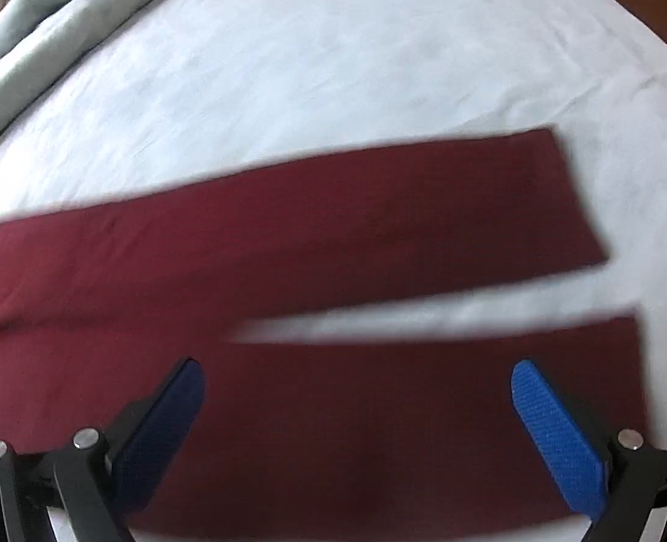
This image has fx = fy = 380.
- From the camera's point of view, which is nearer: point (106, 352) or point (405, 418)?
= point (405, 418)
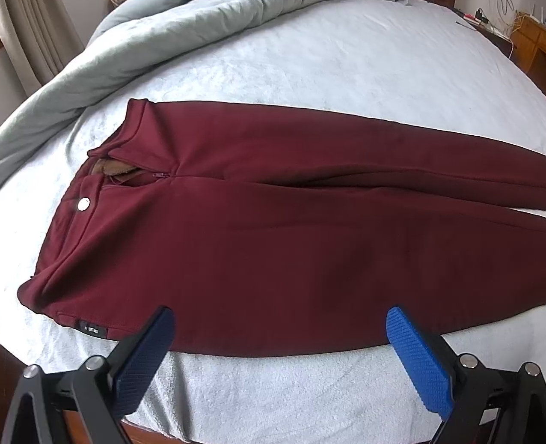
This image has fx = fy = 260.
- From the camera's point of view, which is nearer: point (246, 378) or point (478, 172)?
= point (246, 378)
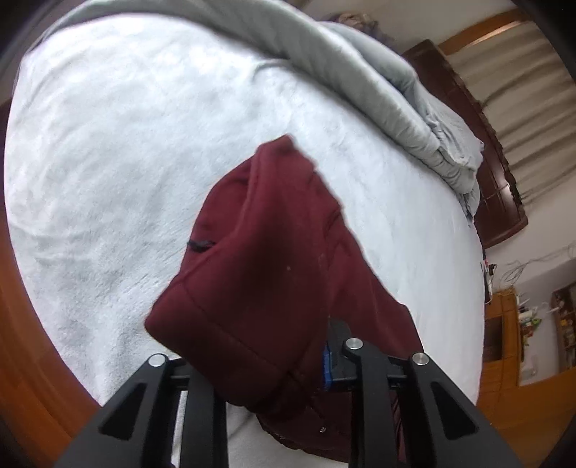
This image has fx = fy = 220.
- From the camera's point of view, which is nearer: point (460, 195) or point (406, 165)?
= point (406, 165)
